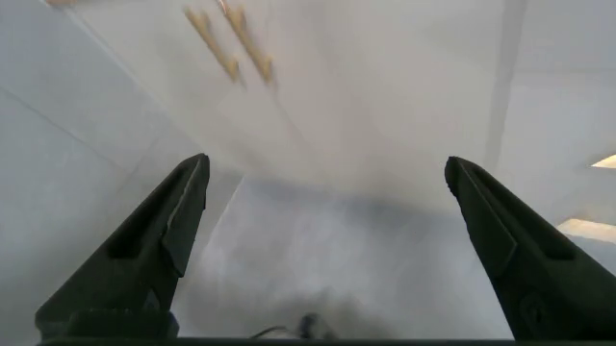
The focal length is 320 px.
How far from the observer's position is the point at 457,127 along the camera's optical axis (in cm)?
56.0

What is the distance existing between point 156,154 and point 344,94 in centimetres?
64.0

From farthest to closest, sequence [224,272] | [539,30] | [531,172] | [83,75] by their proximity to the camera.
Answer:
1. [224,272]
2. [83,75]
3. [531,172]
4. [539,30]

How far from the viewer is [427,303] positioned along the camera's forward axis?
0.790 meters

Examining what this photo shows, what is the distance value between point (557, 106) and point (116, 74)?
950 mm

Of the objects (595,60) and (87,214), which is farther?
(87,214)

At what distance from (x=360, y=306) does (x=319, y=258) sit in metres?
0.191

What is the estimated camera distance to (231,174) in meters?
1.227

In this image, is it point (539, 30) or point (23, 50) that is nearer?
point (539, 30)

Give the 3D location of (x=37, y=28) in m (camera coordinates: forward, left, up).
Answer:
(0.683, 0.582, 0.311)

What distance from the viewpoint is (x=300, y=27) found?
1.650 feet

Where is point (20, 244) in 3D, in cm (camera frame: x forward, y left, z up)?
(70.2, 63.5, -16.4)

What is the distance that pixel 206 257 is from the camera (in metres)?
1.145

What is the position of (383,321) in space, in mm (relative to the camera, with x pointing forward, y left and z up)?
(806, -201, -387)

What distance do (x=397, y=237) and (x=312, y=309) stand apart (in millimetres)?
320

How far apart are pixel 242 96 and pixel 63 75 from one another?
0.416 meters

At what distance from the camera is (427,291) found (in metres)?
0.805

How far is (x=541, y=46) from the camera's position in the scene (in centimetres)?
39.1

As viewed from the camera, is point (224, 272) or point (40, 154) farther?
point (224, 272)

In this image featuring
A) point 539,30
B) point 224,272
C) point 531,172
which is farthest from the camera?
point 224,272

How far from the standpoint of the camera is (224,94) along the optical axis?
0.755m

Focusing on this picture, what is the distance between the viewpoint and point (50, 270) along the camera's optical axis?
2.479 feet

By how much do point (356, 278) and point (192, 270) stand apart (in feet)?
1.986
